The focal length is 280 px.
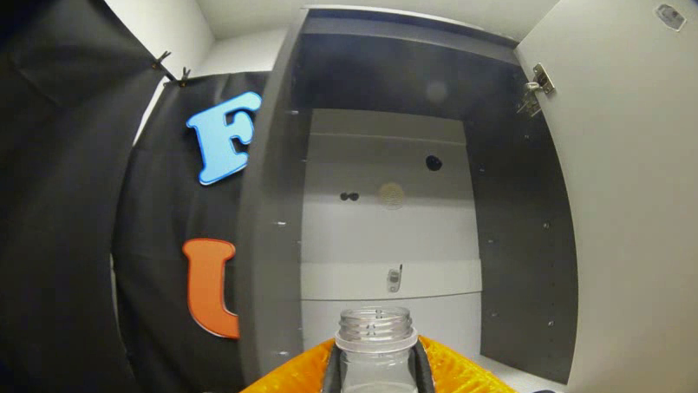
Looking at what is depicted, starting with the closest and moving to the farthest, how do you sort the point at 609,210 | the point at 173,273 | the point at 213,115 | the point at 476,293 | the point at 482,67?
the point at 609,210 < the point at 482,67 < the point at 476,293 < the point at 173,273 < the point at 213,115

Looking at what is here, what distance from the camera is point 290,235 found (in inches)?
14.49

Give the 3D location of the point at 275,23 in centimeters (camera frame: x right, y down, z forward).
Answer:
(-53.8, -131.6, 148.6)

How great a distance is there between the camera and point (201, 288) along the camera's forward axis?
0.597 metres

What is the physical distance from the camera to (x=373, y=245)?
1.554 feet

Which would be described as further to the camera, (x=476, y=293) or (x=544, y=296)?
(x=476, y=293)

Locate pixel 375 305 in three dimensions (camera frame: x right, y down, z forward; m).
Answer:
(0.041, 0.214, 0.444)

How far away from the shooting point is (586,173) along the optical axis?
0.745 ft

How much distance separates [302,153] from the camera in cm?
45.1

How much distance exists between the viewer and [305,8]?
320 millimetres

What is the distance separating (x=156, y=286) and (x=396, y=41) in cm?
81.6

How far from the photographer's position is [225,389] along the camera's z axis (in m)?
0.503

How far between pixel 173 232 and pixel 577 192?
33.59 inches

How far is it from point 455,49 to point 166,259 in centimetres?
81.9

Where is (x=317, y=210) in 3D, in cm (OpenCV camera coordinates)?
(-5.5, 2.7, 48.7)

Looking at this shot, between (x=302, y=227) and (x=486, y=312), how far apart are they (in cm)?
38.4

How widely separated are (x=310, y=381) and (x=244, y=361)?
0.136 m

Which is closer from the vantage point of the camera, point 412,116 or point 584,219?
point 584,219

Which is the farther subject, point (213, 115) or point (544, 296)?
point (213, 115)

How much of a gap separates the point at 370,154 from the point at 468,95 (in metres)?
0.229

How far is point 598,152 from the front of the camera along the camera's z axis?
20.7 centimetres

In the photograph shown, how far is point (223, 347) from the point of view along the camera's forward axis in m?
0.546

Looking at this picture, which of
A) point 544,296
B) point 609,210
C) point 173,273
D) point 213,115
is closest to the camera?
point 609,210
